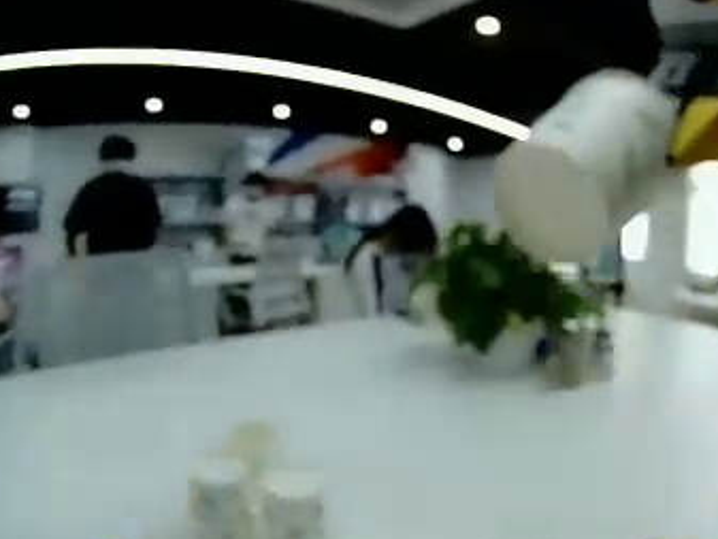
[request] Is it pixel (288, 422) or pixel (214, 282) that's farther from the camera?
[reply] Pixel (214, 282).
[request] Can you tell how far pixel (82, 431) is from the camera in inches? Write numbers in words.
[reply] Twenty-three inches.
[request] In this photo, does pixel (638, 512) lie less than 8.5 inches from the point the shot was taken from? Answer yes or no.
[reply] No.
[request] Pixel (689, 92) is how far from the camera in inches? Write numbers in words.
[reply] Seven inches.
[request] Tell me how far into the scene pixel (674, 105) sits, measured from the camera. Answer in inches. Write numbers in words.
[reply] Six inches.
